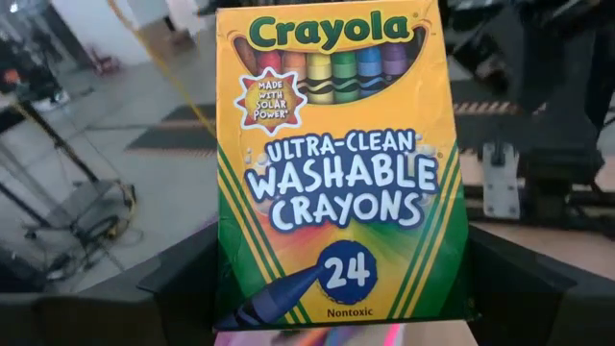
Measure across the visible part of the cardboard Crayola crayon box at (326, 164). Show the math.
True size: about 6.8 cm
Opposite edges: (219, 168), (457, 160)
Size in the image = sqrt((457 - 219)^2 + (168 - 160)^2) = 238 px
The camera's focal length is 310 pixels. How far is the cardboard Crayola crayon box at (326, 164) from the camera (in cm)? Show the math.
Depth = focal length * true size / size in the image = 310 * 6.8 / 238 = 8.9 cm
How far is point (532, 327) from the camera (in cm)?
6.5
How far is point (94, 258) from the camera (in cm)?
207.5
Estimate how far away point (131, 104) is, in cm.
454.3
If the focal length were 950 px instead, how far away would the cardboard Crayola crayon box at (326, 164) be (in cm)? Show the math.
Depth = focal length * true size / size in the image = 950 * 6.8 / 238 = 27.1 cm
